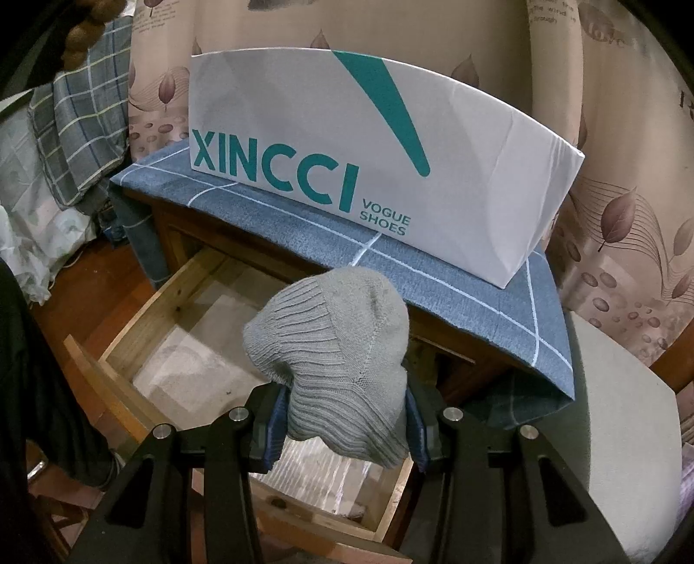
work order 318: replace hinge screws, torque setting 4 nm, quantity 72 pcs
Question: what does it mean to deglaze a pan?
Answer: loosening browned bits with liquid

Question: Compared with the blue checked cloth near (434, 278), is the white XINCCI shoe box near (456, 143) farther from the camera?
Answer: no

Question: The spot at (363, 329) — depth?
Answer: ~9.4cm

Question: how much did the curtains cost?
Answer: can't tell from the photo

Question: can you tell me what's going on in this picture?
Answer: a gripper is holding a grey knit item over an open wooden drawer, with a white box on the cloth-covered table above it.

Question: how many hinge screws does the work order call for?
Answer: it calls for 72 pcs.

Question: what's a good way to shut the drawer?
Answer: push its front evenly and gently

